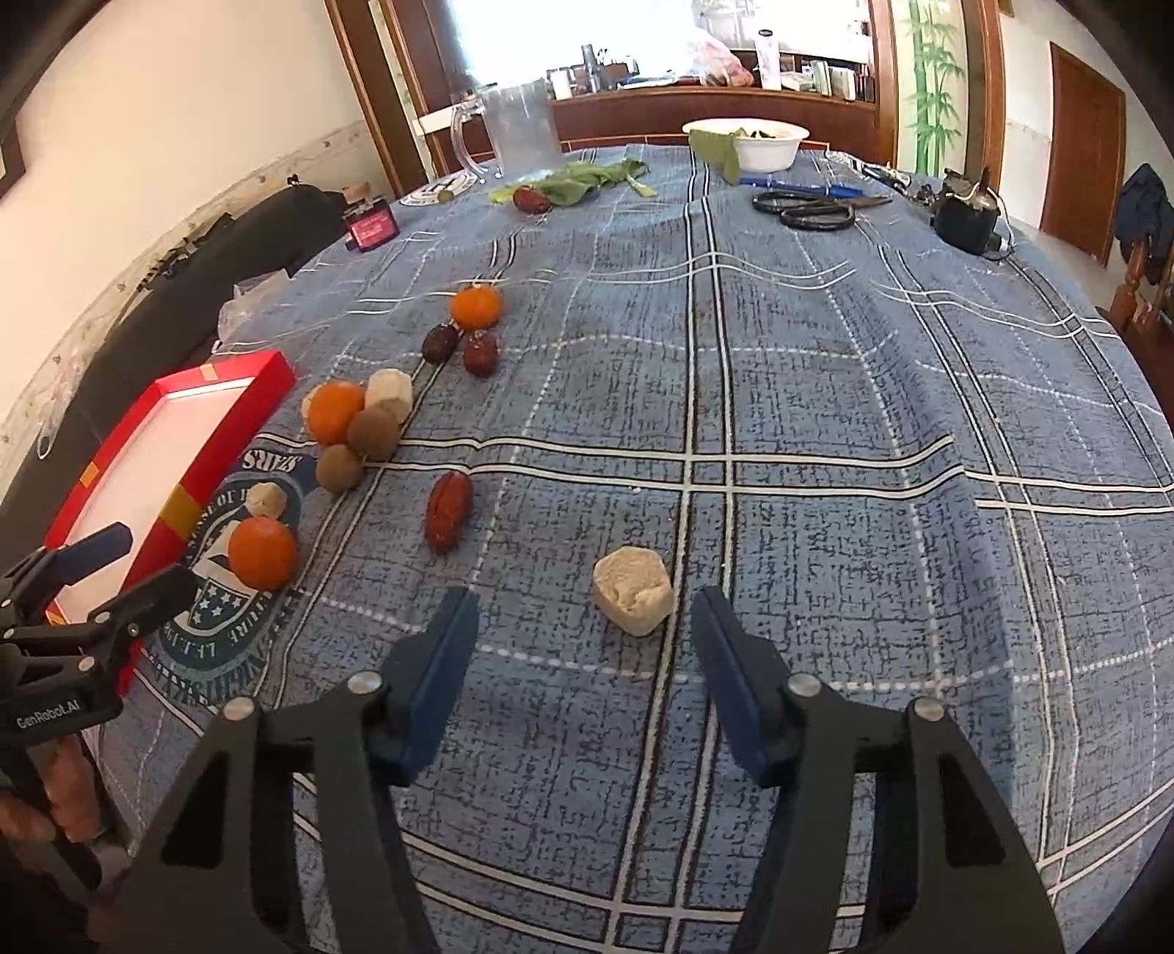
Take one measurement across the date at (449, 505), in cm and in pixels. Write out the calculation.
Real size ≈ 3.1 cm
Endpoints: (434, 551), (460, 472)
Apparent size = √((460 − 434)² + (551 − 472)²) = 83 px
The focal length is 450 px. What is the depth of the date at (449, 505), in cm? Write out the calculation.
Depth = focal length × real size / apparent size = 450 × 3.1 / 83 = 16.8 cm
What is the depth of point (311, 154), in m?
1.048
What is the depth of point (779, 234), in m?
0.275
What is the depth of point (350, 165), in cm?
118.8
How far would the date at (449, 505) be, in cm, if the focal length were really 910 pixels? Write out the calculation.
Depth = focal length × real size / apparent size = 910 × 3.1 / 83 = 34.0 cm
